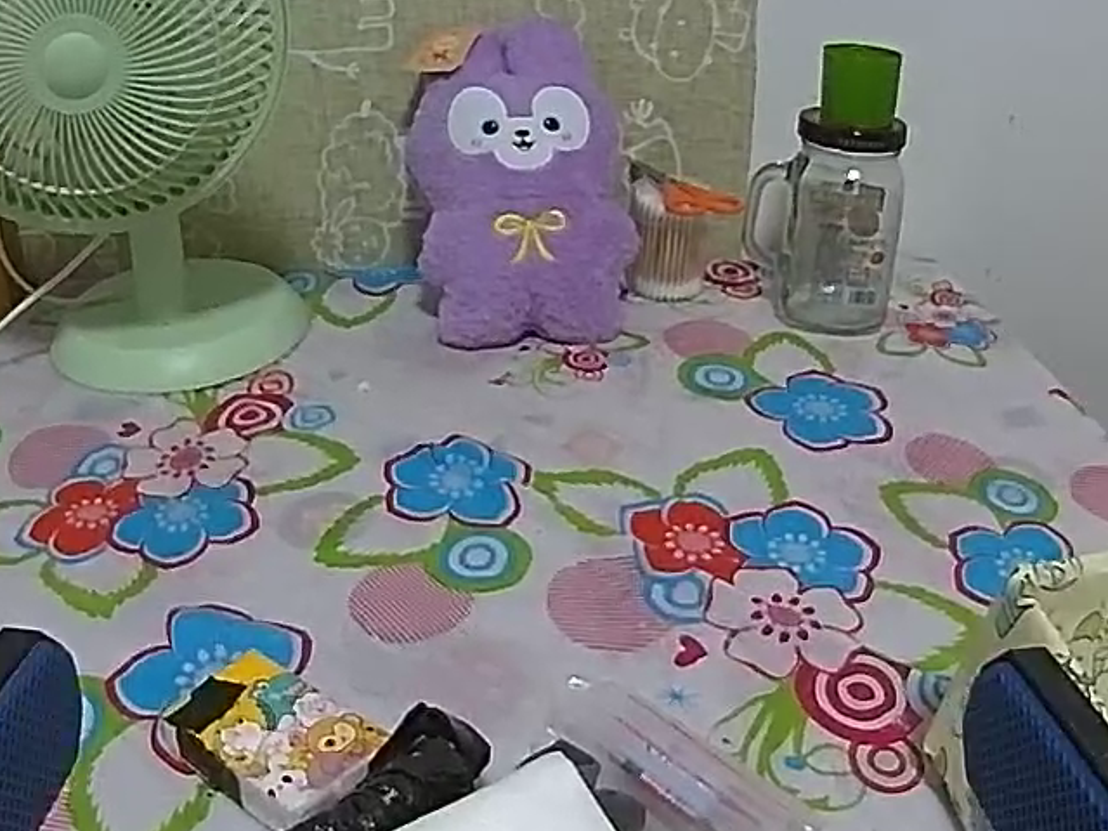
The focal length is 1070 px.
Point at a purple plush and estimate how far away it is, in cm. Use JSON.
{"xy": [527, 245], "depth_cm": 65.5}
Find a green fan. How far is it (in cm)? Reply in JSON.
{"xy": [85, 26], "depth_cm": 48.0}
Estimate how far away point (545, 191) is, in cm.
66.0
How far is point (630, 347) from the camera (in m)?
0.677
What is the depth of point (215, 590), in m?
0.455
